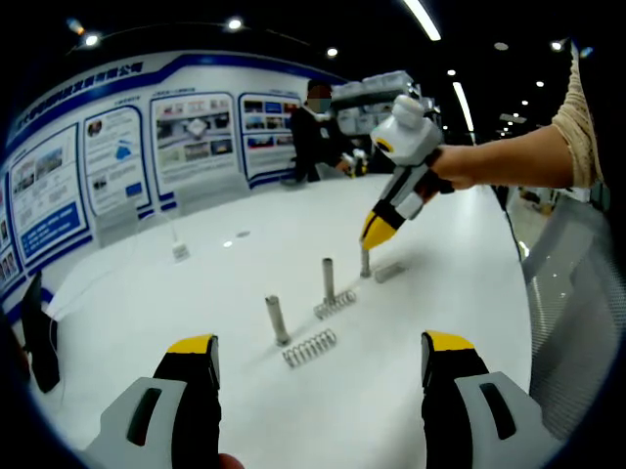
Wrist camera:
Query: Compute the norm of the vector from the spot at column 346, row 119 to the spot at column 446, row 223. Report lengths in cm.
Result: 259.6 cm
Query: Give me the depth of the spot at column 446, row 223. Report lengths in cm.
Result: 46.4 cm
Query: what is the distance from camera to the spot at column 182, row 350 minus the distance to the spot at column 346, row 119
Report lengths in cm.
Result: -242.3 cm
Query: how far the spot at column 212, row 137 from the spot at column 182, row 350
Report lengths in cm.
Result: 227.9 cm
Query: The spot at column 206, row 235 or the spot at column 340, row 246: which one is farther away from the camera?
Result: the spot at column 206, row 235
